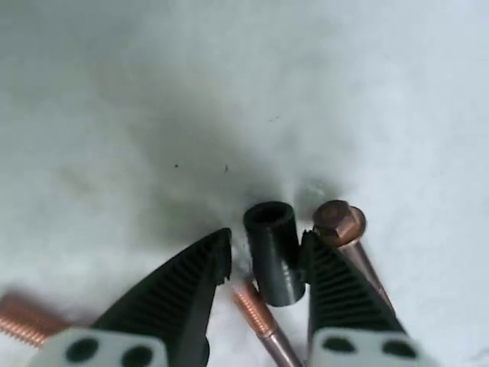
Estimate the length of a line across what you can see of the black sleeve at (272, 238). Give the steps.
Actual size ≈ 3.6 cm
Edges: (266, 201), (285, 306)
Size in pixels = √((285 − 266)² + (306 − 201)²) = 107 px
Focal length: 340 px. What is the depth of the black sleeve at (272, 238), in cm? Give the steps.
Depth = focal length × actual size / size in pixels = 340 × 3.6 / 107 = 11.4 cm
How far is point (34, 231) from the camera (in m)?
0.094
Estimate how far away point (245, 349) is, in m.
0.135
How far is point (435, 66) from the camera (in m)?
0.126
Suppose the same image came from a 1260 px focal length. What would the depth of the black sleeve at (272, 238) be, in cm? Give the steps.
Depth = focal length × actual size / size in pixels = 1260 × 3.6 / 107 = 42.4 cm
